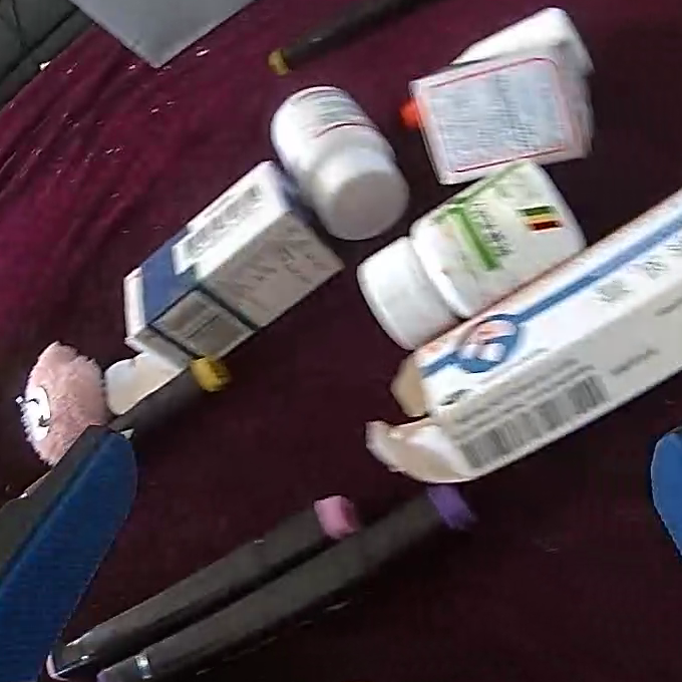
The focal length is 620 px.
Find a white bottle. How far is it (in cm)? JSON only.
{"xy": [490, 240], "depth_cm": 16.4}
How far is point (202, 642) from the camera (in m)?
0.16
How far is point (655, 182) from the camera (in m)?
0.18
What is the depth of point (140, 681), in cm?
15.7
